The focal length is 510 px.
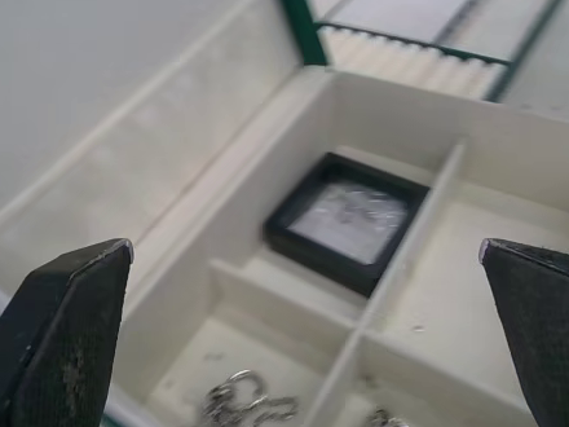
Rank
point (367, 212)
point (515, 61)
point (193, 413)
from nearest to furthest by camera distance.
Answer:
point (193, 413), point (367, 212), point (515, 61)

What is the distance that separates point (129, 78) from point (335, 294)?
0.14 m

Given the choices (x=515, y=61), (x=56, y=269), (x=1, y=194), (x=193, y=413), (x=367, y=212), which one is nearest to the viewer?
(x=56, y=269)

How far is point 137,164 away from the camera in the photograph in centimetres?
22.3

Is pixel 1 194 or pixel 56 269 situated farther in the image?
pixel 1 194

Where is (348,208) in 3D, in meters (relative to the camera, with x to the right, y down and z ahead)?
(0.034, -0.003, 0.281)

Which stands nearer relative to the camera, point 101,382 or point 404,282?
point 101,382

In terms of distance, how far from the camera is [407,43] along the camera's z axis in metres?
0.38

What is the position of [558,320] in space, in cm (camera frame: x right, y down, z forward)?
(4.1, 1.6, 7.8)

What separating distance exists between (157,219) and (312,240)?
0.08m

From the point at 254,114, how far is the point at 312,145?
3.7 cm

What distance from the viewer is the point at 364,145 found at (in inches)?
12.17

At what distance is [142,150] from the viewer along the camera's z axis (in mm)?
224

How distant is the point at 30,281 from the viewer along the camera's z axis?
72 mm

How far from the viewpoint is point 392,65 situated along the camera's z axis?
0.36 metres

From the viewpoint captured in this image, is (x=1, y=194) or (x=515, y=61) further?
(x=515, y=61)

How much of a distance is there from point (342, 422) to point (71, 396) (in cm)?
16.5

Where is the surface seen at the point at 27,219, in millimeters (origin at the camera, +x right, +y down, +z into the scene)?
(-97, 2, 187)

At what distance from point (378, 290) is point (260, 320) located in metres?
0.06

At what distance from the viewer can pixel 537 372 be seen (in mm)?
84

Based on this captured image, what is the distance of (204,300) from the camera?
0.784 feet

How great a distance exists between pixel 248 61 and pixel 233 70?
0.01m

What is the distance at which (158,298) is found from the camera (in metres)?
0.21
